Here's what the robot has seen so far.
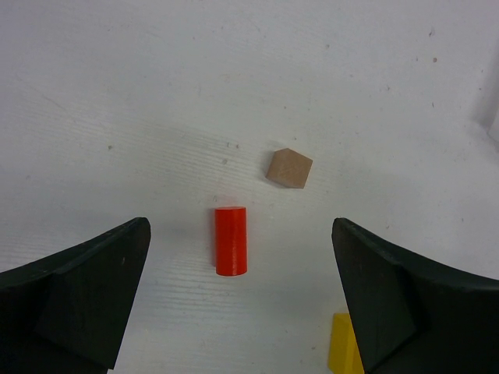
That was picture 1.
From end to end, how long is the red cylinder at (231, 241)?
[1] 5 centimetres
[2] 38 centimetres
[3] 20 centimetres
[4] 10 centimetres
1
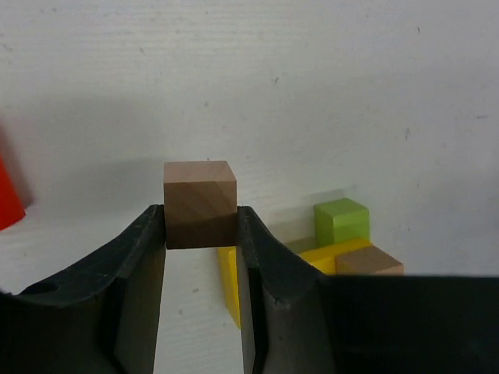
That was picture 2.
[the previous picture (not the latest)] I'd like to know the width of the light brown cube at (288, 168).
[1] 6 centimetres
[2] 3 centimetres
2
